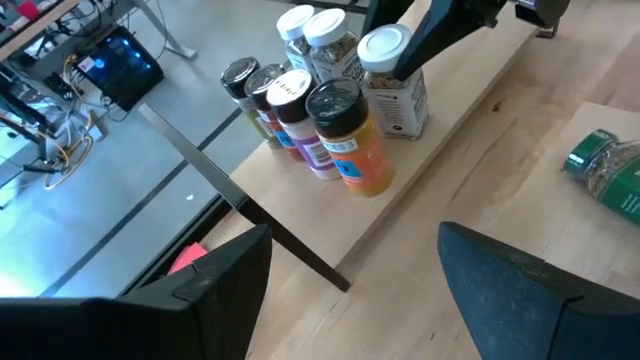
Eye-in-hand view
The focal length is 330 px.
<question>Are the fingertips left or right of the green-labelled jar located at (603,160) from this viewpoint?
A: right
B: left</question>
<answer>B</answer>
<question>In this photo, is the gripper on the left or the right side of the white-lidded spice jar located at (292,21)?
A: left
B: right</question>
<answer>B</answer>
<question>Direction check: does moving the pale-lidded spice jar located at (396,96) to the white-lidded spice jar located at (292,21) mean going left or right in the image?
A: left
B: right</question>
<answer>A</answer>
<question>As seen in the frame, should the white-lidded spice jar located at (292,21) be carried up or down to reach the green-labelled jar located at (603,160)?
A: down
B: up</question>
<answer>A</answer>
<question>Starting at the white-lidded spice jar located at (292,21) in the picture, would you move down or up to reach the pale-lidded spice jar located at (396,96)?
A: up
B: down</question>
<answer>B</answer>
